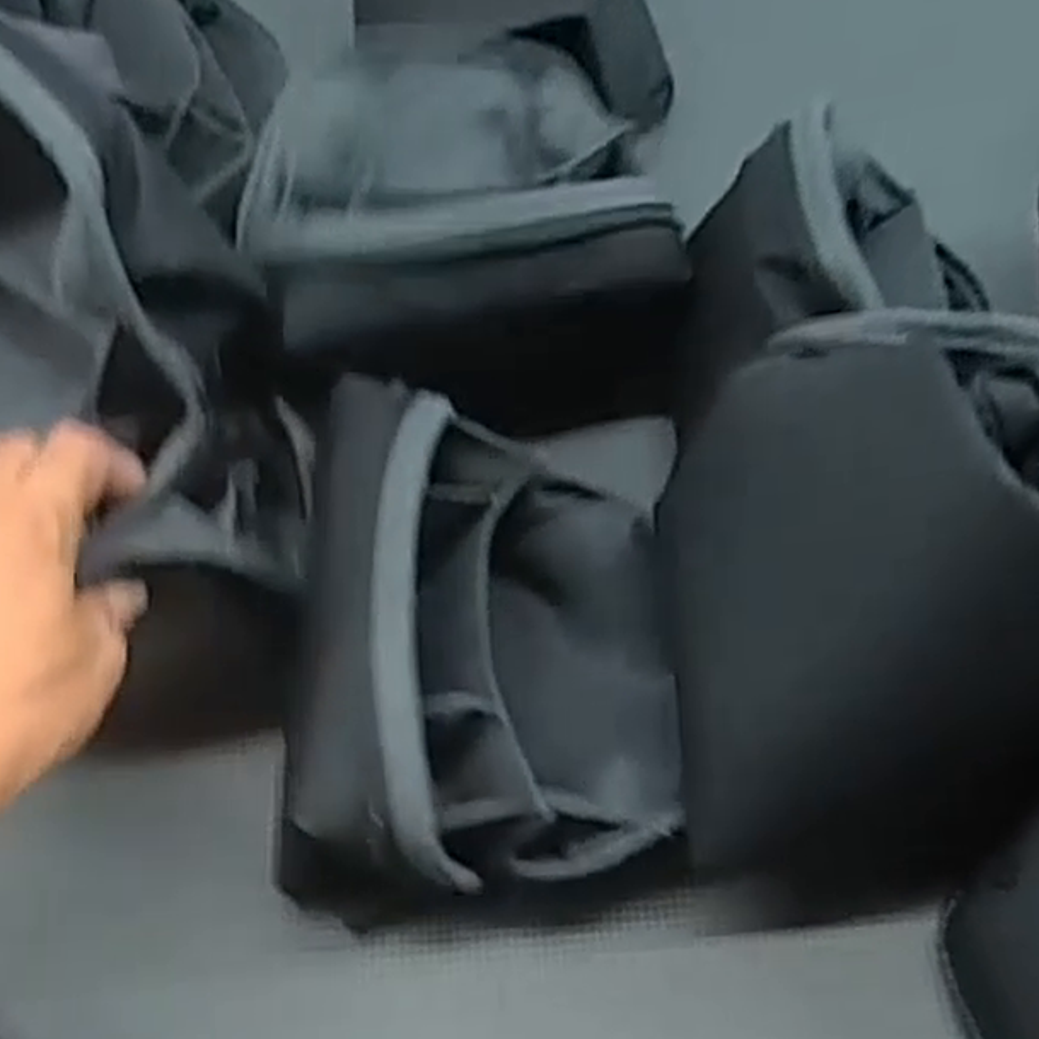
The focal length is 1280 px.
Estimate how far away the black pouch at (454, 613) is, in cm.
42.7
